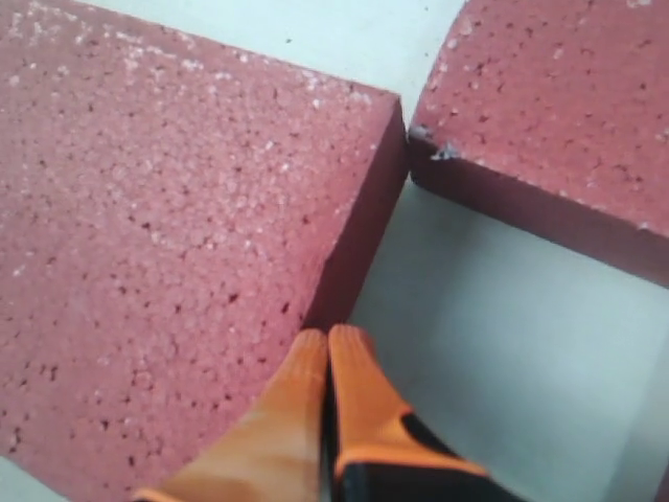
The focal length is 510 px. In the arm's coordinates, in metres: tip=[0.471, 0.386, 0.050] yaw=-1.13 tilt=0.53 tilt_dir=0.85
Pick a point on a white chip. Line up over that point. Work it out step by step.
White chip: at (446, 152)
Where the gripper would land: (368, 343)
Gap right in the image: about 0.027 m
Gap up in the image: about 0.056 m
Image right, in the arm's axes = (cos(yaw), sin(yaw)) = (cos(-1.13), sin(-1.13)) = (0.427, -0.904)
Image up, in the arm's axes = (-sin(yaw), cos(yaw)) = (0.904, 0.427)
Move = gap right * image right + gap up * image up = 0.027 * (0.427, -0.904) + 0.056 * (0.904, 0.427) = (0.062, 0.000) m
Target = tip + move = (0.471, 0.386) + (0.062, 0.000) = (0.533, 0.386) m
Distance to move = sqrt(0.062^2 + 0.000^2) = 0.062 m
Lined up before moving (within 0.02 m)? 0.062 >= 0.02, so no
